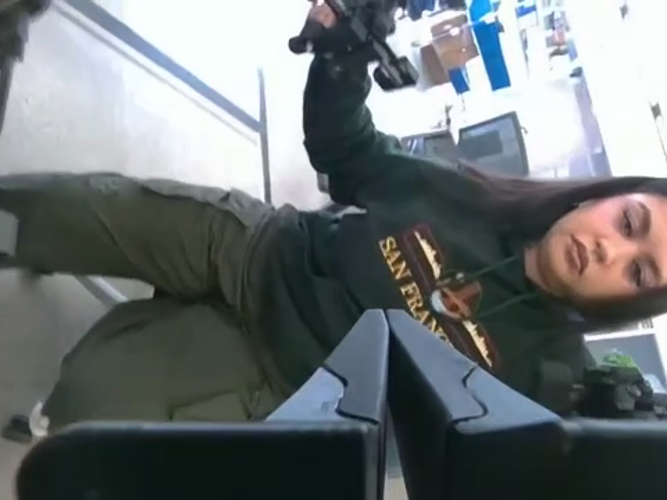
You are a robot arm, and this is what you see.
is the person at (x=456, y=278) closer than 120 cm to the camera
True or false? true
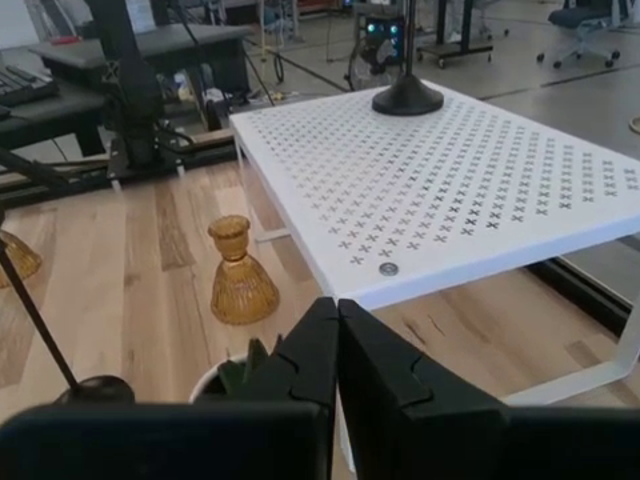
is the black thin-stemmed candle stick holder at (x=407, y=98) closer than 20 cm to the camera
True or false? false
